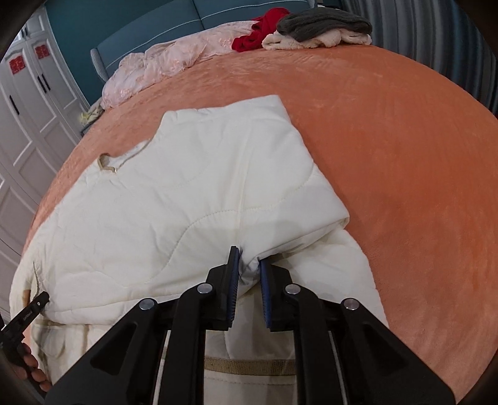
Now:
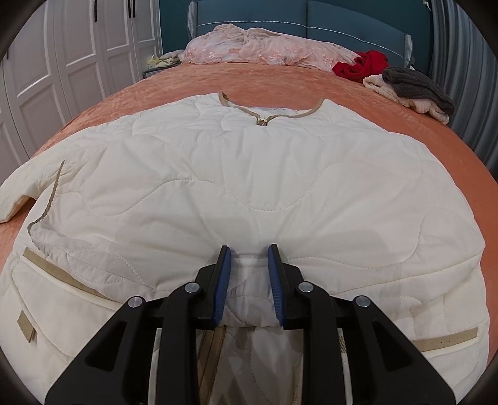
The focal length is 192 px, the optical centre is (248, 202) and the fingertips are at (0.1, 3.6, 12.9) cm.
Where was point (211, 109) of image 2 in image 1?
[91, 180]
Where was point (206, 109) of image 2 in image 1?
[89, 180]
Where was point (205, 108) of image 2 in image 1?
[89, 179]
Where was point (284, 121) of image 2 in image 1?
[130, 163]
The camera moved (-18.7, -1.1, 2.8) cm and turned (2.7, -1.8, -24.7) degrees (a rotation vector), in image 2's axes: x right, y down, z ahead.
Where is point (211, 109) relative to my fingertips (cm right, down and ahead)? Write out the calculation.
In image 1: (91, 180)
Lens distortion: too large to triangulate
Estimated depth: about 25.1 cm
Right of the camera: about -5.3 cm
Down from the camera: about -13.4 cm
From the fingertips = (right, down, depth) - fingertips = (-5.3, -13.4, 25.1) - (0.1, 3.6, 12.9) = (-5.4, -17.0, 12.2) cm
Between the fingers? no
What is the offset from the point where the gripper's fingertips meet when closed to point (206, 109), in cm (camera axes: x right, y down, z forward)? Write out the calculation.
In image 1: (89, 180)
Lens distortion: too large to triangulate
Estimated depth: about 25.4 cm
Right of the camera: about -6.1 cm
Down from the camera: about -13.7 cm
From the fingertips = (right, down, depth) - fingertips = (-6.1, -13.7, 25.4) - (0.1, 3.6, 12.9) = (-6.2, -17.3, 12.5) cm
Between the fingers? no
